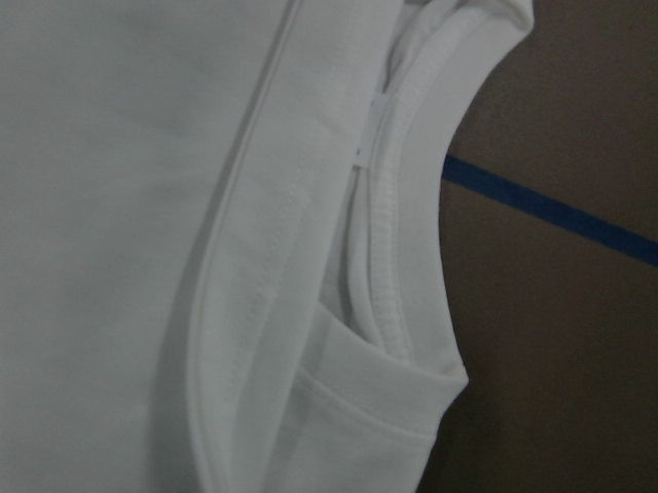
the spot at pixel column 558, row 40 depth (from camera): 20.0 centimeters
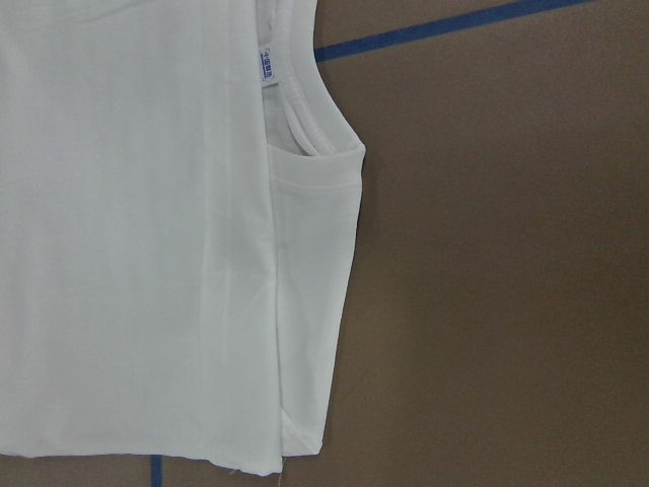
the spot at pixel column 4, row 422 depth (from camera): 39.3 centimeters
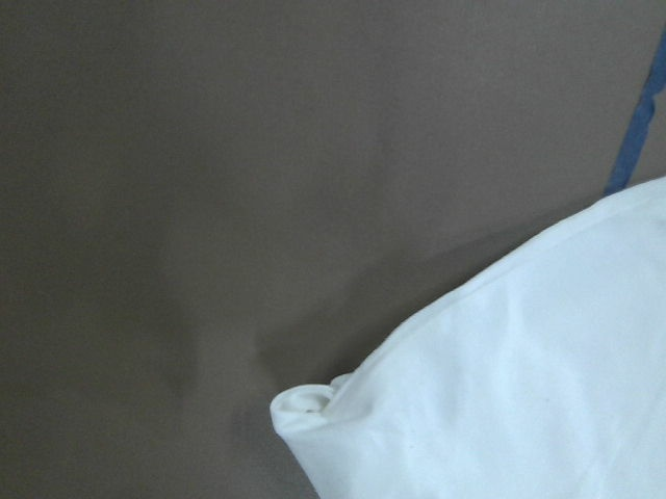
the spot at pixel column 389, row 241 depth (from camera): 18.4 centimeters
